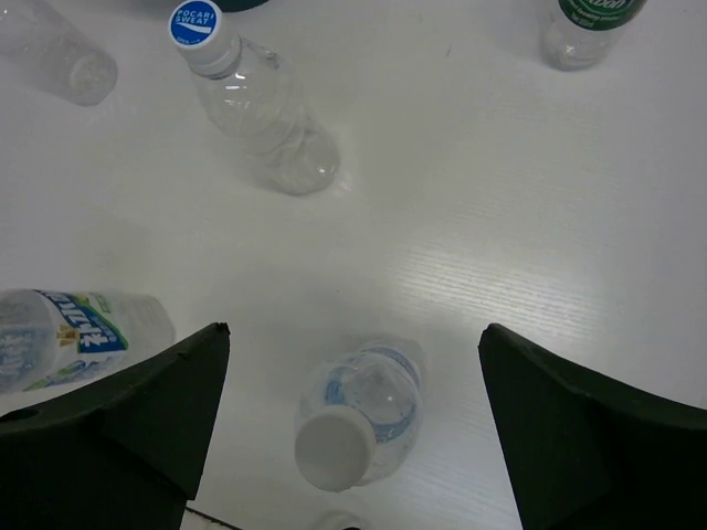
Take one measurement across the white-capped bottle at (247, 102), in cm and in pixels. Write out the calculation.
True size ≈ 5.8 cm
Edges: (221, 129), (286, 62)
Size in pixels = sqrt((286 - 221)^2 + (129 - 62)^2) = 93 px
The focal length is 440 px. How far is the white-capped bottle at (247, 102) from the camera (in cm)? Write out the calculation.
Distance from the camera = focal length * true size / size in pixels = 440 * 5.8 / 93 = 27.4 cm
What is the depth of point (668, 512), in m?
0.062
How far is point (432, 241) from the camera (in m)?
0.390
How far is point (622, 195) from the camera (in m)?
0.364
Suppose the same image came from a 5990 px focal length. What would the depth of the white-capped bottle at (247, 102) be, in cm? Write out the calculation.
Distance from the camera = focal length * true size / size in pixels = 5990 * 5.8 / 93 = 373.6 cm
